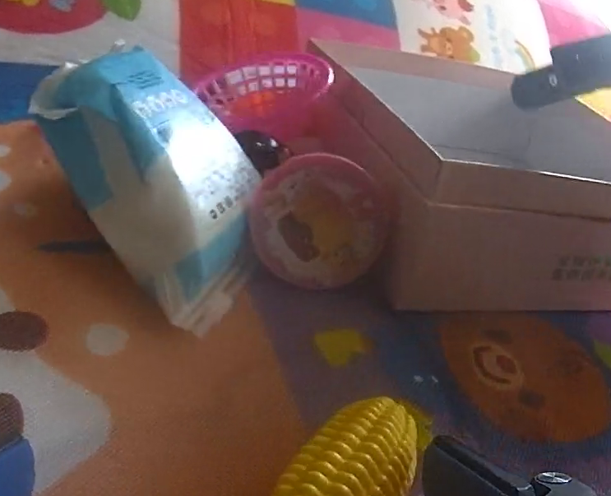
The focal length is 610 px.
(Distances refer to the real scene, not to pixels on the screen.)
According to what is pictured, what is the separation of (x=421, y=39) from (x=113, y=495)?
1.625ft

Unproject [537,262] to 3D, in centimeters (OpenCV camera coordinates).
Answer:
(10.6, 0.5, 26.6)

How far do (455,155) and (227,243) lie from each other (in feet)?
0.866

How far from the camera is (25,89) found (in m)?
0.356

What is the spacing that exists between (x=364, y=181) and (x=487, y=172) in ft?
0.163

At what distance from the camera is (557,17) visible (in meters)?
0.638

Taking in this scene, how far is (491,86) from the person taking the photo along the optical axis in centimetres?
43.4

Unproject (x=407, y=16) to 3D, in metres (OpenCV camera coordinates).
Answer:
(0.099, -0.215, 0.543)

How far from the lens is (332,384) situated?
0.210 meters

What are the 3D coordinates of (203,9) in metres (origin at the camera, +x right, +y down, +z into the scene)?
(-0.075, -0.188, 0.452)

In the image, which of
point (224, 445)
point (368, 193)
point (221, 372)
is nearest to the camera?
point (224, 445)

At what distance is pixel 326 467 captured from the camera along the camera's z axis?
0.142 metres

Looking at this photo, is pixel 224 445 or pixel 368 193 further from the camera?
pixel 368 193

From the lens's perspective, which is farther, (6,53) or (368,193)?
(6,53)

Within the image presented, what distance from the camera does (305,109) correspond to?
1.039 ft

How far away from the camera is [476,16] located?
58.2cm

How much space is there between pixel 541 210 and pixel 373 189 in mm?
76

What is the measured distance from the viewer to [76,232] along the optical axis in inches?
10.25

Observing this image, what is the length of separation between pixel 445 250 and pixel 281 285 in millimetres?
70

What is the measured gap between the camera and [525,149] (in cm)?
45.2

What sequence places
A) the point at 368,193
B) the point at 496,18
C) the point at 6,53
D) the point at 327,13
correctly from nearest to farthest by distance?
the point at 368,193 < the point at 6,53 < the point at 327,13 < the point at 496,18

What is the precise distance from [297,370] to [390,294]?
0.212 feet

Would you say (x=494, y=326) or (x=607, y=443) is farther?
(x=494, y=326)
